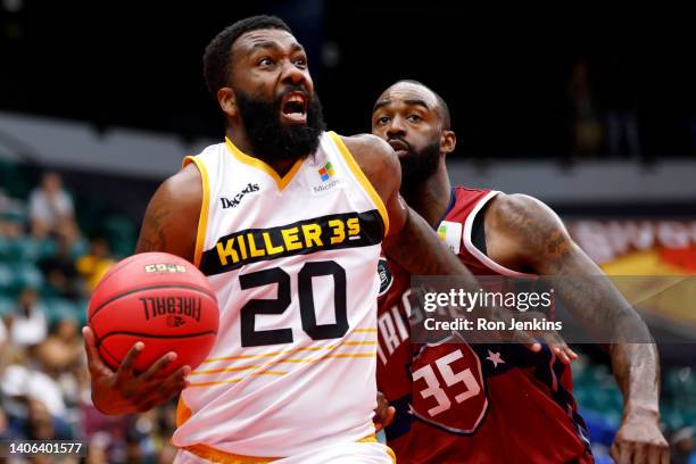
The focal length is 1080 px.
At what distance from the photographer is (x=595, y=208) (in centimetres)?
1770

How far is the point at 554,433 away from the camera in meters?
4.75

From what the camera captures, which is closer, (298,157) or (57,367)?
(298,157)

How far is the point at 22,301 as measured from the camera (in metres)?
10.6

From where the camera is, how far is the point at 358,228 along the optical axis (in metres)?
3.75

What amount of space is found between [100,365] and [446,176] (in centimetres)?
238

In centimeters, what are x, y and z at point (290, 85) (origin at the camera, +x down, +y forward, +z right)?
(-52, 387, -21)

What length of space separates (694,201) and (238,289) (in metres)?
15.2

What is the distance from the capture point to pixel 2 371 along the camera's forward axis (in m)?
9.14

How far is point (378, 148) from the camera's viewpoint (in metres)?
3.94

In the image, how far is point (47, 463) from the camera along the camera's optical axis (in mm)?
7242

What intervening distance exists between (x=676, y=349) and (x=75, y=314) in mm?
8454

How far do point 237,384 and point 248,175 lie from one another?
726mm

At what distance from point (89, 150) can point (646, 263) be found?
8.45 meters

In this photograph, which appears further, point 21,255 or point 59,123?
point 59,123

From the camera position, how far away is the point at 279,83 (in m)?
3.85

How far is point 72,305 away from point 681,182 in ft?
34.3

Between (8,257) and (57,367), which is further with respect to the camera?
(8,257)

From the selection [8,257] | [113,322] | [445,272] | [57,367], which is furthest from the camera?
[8,257]

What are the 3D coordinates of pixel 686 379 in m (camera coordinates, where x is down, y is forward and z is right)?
(1.86, 13.71, 4.28)

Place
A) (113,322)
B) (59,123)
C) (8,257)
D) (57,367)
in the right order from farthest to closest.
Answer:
(59,123)
(8,257)
(57,367)
(113,322)

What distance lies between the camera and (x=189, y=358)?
331cm

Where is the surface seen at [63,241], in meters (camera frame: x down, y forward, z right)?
(0.11, 12.48, -3.28)
